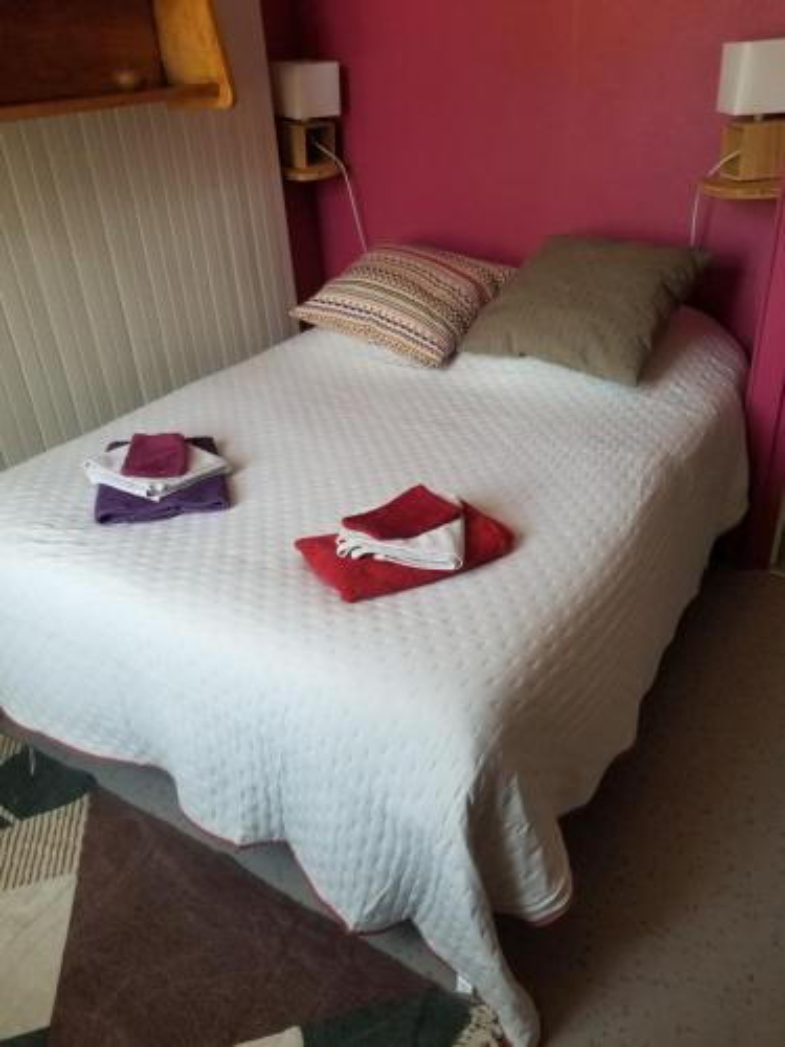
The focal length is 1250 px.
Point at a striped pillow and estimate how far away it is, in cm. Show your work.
Pixel: (407, 300)
Edge pixels: (292, 310), (499, 290)
Apparent span = sqrt((499 - 292)**2 + (310 - 290)**2) = 208 px
Actual span ~ 48.7 cm
Distance = focal length * actual span / apparent span = 1250 * 48.7 / 208 = 292.7 cm
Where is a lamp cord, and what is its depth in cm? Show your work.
Pixel: (348, 191)
Edge pixels: (321, 143), (367, 248)
Apparent span = sqrt((367 - 321)**2 + (248 - 143)**2) = 115 px
Actual span ~ 30.6 cm
Distance = focal length * actual span / apparent span = 1250 * 30.6 / 115 = 332.6 cm
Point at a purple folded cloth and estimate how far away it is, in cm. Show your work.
Pixel: (168, 505)
Edge pixels: (95, 511), (225, 482)
Apparent span = sqrt((225 - 95)**2 + (511 - 482)**2) = 133 px
Actual span ~ 24.8 cm
Distance = focal length * actual span / apparent span = 1250 * 24.8 / 133 = 233.1 cm
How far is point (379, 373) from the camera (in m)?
2.85
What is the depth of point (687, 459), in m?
2.46
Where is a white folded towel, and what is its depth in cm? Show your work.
Pixel: (147, 482)
Edge pixels: (86, 474), (229, 472)
Apparent span = sqrt((229 - 86)**2 + (474 - 472)**2) = 143 px
Actual span ~ 27.2 cm
Distance = focal length * actual span / apparent span = 1250 * 27.2 / 143 = 237.8 cm
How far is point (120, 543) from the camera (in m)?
2.26
